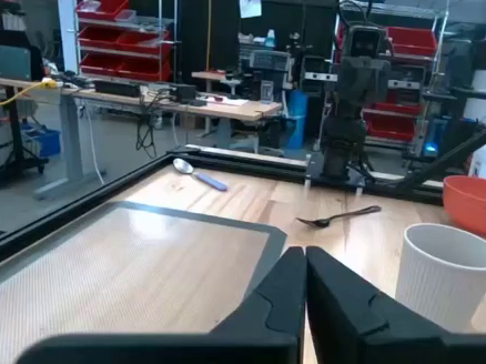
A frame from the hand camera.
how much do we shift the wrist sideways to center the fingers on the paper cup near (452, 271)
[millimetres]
Right by 136 millimeters.
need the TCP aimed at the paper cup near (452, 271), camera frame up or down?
Down.
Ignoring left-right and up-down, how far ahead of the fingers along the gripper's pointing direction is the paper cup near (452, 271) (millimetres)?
Around 162 millimeters.
